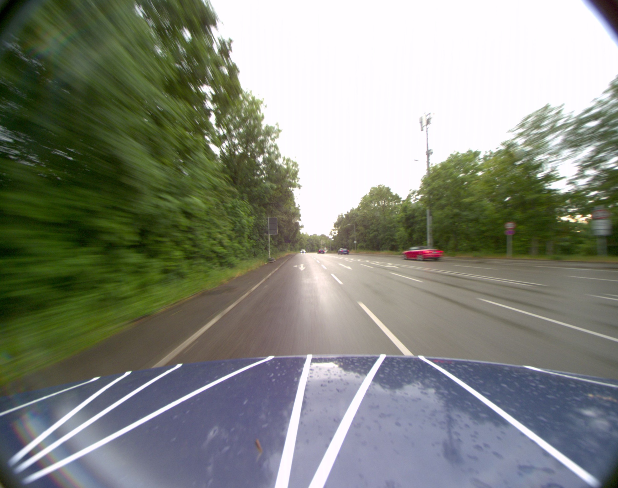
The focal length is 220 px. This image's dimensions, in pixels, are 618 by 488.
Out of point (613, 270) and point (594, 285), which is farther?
point (613, 270)

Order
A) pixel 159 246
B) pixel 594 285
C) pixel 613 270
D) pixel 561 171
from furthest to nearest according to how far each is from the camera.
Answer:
pixel 561 171 > pixel 613 270 > pixel 594 285 > pixel 159 246

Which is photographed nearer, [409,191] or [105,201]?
[105,201]

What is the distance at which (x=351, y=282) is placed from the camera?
371 inches

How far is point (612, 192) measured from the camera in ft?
54.0

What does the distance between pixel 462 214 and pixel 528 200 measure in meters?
4.63

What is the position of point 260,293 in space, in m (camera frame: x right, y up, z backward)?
(-1.79, -1.69, -7.78)

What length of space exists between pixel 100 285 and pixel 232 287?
14.5 ft

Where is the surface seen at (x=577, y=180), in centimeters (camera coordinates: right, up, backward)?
(1856, 455, -1508)

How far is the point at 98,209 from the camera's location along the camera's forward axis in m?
3.81

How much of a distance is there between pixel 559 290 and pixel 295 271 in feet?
37.4

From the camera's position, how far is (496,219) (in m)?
19.7

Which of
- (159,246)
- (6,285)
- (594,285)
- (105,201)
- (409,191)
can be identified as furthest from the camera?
(409,191)

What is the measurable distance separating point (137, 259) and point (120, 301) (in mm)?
2073

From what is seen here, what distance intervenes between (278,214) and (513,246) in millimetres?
23486

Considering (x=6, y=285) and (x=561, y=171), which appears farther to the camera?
(x=561, y=171)

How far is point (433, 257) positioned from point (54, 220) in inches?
811

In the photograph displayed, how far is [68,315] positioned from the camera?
11.3 ft

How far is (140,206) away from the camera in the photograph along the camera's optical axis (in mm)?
4927

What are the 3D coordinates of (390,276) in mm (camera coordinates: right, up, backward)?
(3981, -1499, -10771)

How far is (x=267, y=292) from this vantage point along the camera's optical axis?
25.9ft

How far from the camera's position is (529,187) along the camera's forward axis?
15871mm

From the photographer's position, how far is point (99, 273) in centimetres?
459
